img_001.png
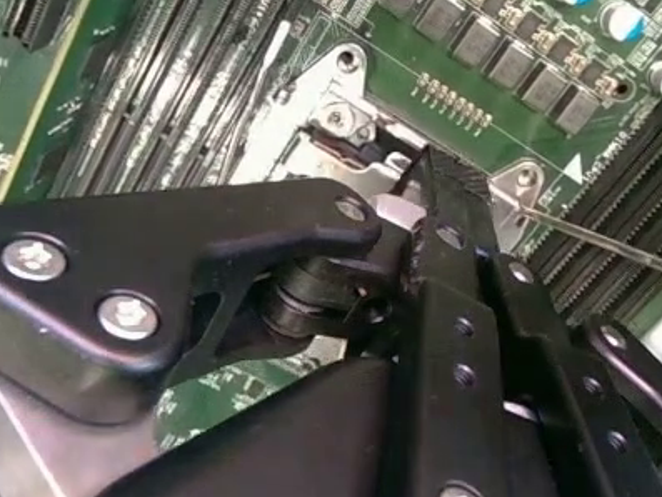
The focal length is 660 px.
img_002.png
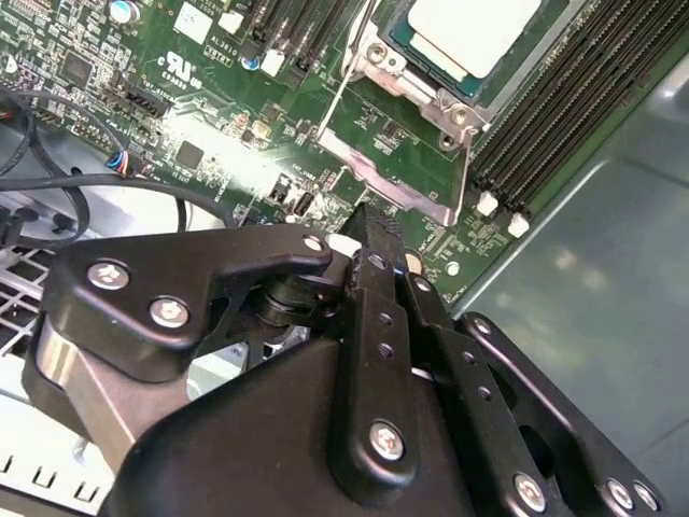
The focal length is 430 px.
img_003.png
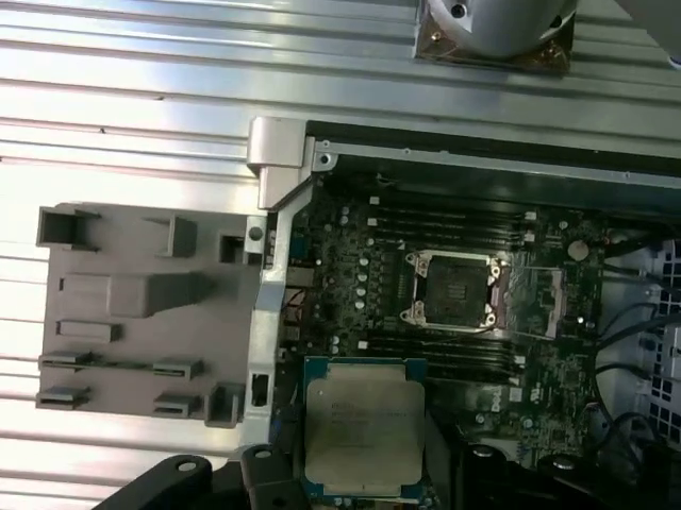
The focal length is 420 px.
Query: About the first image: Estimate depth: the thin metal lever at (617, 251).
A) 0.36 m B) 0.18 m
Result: B)
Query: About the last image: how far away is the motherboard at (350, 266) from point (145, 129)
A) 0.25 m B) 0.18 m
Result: A)
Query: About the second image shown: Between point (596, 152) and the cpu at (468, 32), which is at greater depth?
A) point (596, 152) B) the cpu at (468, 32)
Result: A)
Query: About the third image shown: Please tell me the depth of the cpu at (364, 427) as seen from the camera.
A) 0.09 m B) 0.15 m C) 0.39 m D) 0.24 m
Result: B)
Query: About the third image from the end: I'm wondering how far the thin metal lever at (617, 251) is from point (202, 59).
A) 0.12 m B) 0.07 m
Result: A)
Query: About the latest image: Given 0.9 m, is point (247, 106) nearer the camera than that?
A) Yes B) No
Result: A)
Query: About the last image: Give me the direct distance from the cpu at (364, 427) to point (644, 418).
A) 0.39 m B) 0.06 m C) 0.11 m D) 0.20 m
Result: A)
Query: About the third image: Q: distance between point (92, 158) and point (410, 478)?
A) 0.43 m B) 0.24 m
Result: A)
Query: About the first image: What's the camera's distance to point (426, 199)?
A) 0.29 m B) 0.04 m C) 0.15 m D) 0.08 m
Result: C)
